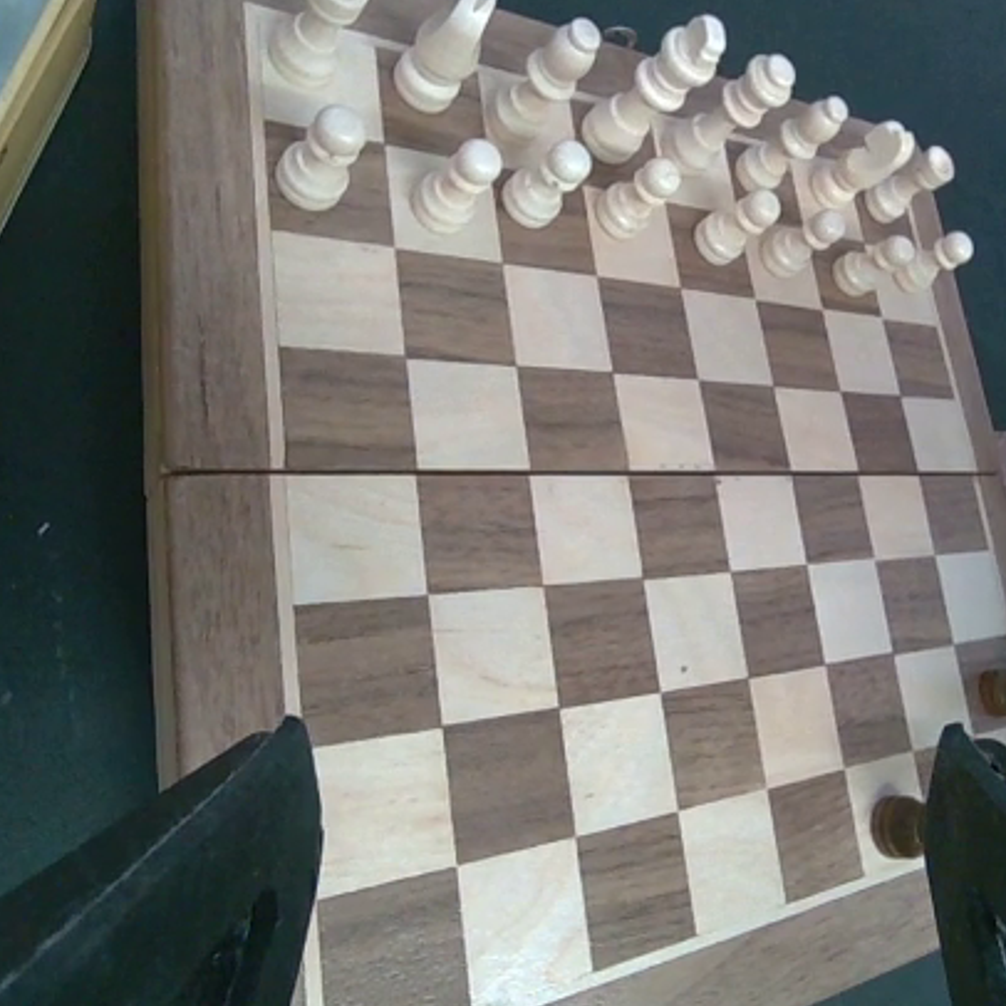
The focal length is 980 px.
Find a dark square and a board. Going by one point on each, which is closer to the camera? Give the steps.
Dark square: at (504, 761), depth ≈ 22.3 cm
Board: at (608, 543), depth ≈ 25.5 cm
Compare the depths: 22.3 < 25.5
Closer: dark square
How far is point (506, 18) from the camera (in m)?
0.287
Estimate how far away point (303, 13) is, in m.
0.229
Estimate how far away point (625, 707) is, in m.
0.244
